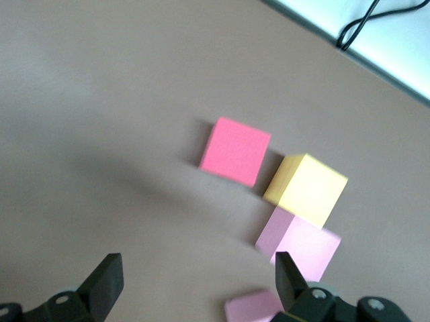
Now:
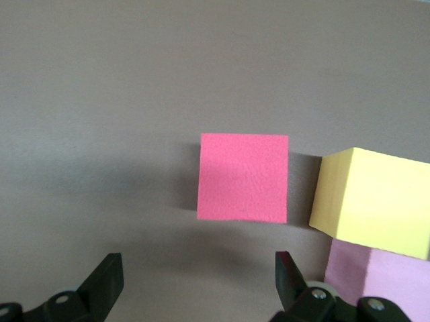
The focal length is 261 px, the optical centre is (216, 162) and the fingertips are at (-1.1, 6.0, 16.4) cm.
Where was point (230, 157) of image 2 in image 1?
[232, 137]
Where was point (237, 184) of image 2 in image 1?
[231, 155]
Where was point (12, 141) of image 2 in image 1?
[69, 85]
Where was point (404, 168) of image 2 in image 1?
[328, 175]
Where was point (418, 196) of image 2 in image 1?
[330, 192]
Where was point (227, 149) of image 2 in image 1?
[232, 132]
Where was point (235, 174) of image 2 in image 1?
[232, 149]
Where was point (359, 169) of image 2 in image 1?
[304, 168]
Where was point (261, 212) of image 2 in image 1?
[240, 177]
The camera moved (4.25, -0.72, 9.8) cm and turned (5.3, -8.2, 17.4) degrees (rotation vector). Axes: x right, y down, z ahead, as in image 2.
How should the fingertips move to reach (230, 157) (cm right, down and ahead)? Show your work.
Same point in image 1: (232, 137)
Lens distortion: small
Corrected for the turn = (232, 137) rotated by (-5.3, 8.2, -17.4) degrees = (265, 151)
Disparity in x = 265 - 230 = 35 px
Pixels from centre = 265 - 216 = 49 px
Depth = (focal length × move right - pixels from centre × move ahead) / disparity = (261 × 4.25 - 49 × 9.8) / 35 = (1109.25 - 480.2) / 35 = 629.05 / 35 = 18.0 cm
Right of the camera = (x - centre x) × depth / focal length = (230 - 216) × 18.0 / 261 = 1.0 cm
Down from the camera = (y - centre y) × depth / focal length = (157 - 162) × 18.0 / 261 = -0.3 cm
From the fingertips = (right, down, depth) - fingertips = (1.0, -0.3, 18.0) - (-1.1, 6.0, 16.4) = (2.1, -6.3, 1.6) cm
Between the fingers? no
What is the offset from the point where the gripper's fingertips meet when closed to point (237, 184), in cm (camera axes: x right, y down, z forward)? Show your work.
Same point in image 1: (231, 155)
Lens distortion: small
Corrected for the turn = (231, 155) rotated by (-5.3, 8.2, -17.4) degrees = (269, 169)
Disparity in x = 269 - 237 = 32 px
Pixels from centre = 269 - 216 = 53 px
Depth = (focal length × move right - pixels from centre × move ahead) / disparity = (261 × 4.25 - 53 × 9.8) / 32 = (1109.25 - 519.4) / 32 = 589.85 / 32 = 18.4 cm
Right of the camera = (x - centre x) × depth / focal length = (237 - 216) × 18.4 / 261 = 1.5 cm
Down from the camera = (y - centre y) × depth / focal length = (184 - 162) × 18.4 / 261 = 1.6 cm
From the fingertips = (right, down, depth) - fingertips = (1.5, 1.6, 18.4) - (-1.1, 6.0, 16.4) = (2.6, -4.4, 2.0) cm
Between the fingers? no
